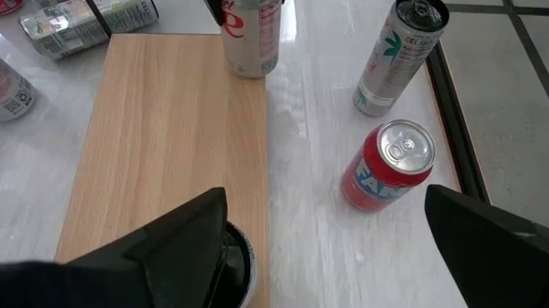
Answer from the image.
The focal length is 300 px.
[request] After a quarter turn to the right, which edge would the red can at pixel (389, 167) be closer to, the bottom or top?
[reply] Bottom.
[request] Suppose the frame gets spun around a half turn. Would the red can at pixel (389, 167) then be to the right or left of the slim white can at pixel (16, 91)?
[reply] Left.
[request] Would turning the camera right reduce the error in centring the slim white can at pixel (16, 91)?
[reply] No.
